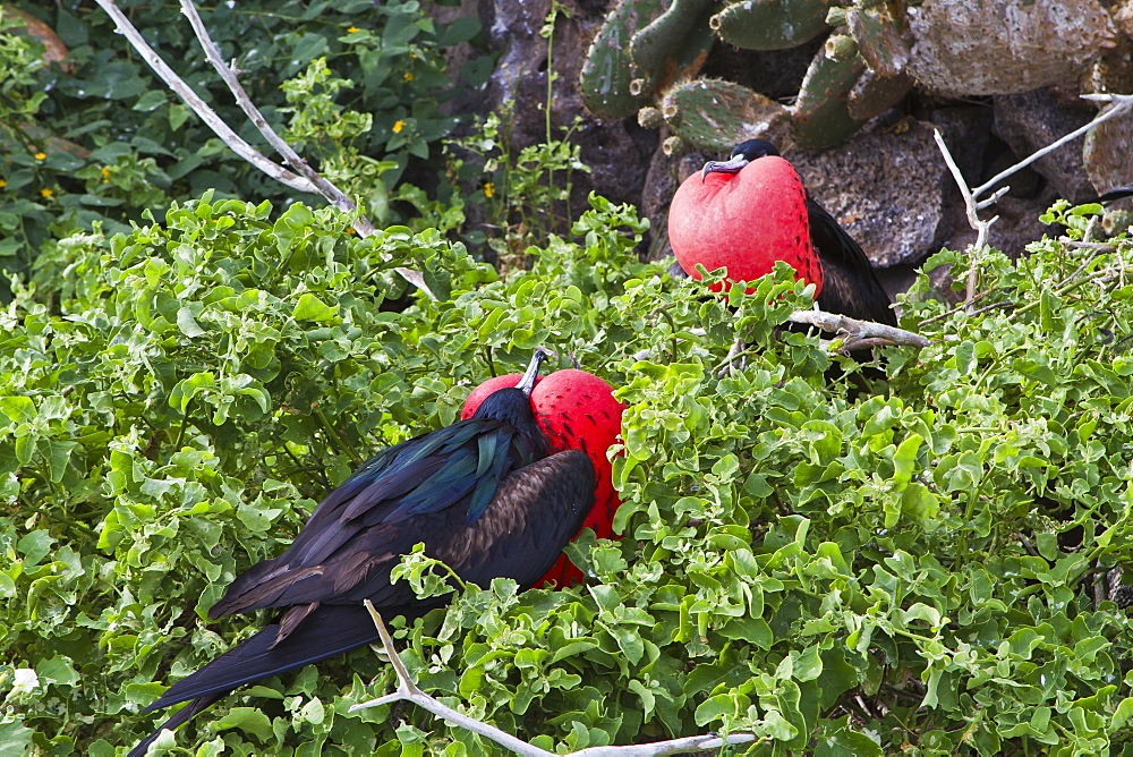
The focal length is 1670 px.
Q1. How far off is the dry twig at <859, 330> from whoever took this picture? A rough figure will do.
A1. around 190 cm

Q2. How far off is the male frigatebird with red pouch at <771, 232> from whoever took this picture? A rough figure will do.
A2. around 222 cm

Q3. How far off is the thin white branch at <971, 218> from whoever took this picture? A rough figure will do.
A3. around 218 cm

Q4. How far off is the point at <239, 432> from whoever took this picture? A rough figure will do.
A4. around 181 cm

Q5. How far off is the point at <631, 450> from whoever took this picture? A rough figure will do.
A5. around 163 cm

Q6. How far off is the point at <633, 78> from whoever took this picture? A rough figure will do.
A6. around 306 cm

